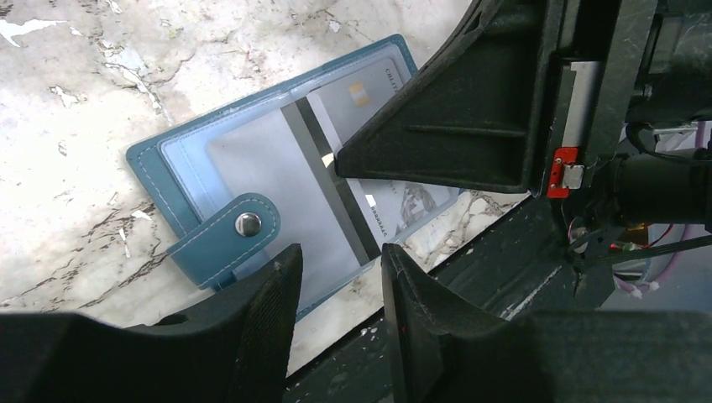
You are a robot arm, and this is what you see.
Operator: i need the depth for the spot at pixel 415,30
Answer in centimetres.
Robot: 22.3 cm.
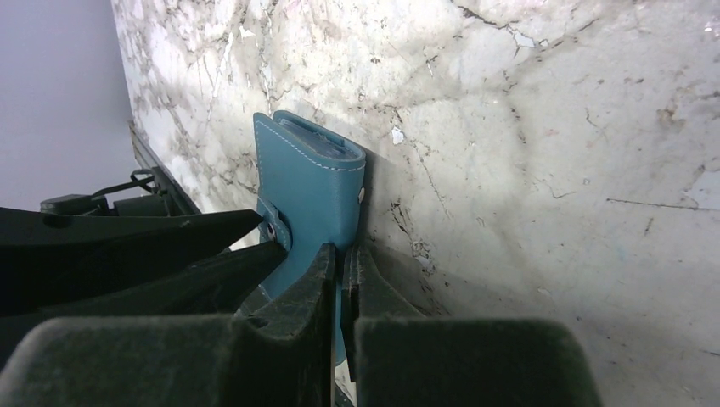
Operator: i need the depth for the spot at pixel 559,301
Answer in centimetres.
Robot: 9.4 cm.
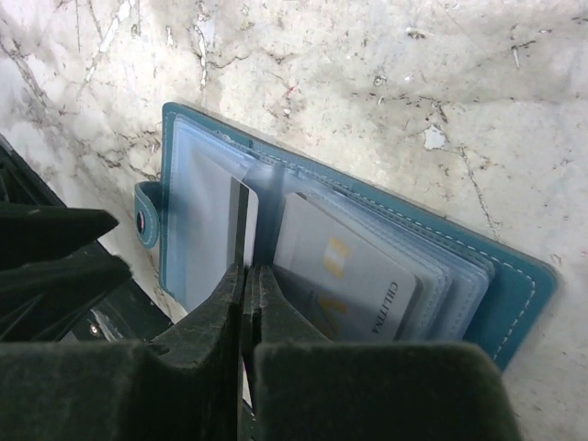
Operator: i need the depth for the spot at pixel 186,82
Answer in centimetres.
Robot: 17.2 cm.
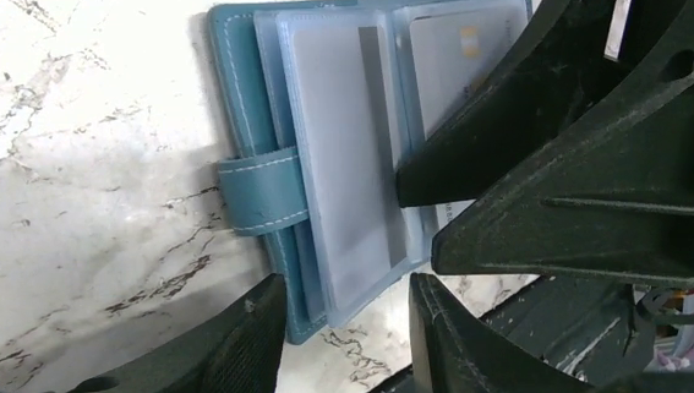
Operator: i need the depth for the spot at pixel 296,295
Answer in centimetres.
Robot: 16.7 cm.
